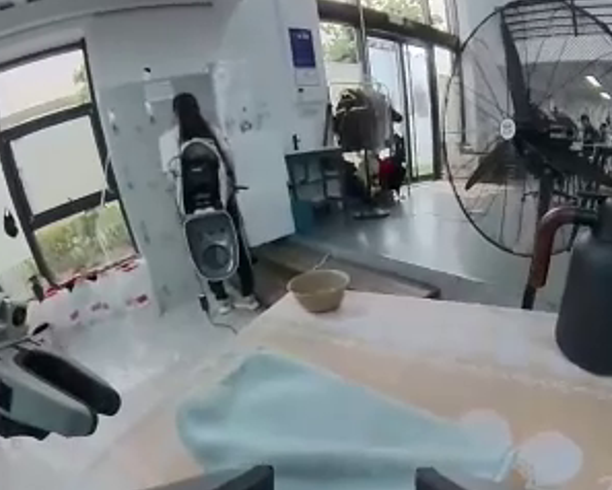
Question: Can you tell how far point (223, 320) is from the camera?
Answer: approx. 2.32m

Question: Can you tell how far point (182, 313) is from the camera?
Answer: approx. 2.55m

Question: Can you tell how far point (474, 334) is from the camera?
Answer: approx. 0.42m

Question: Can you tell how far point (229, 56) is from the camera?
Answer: approx. 3.02m

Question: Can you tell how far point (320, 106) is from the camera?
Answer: approx. 3.72m

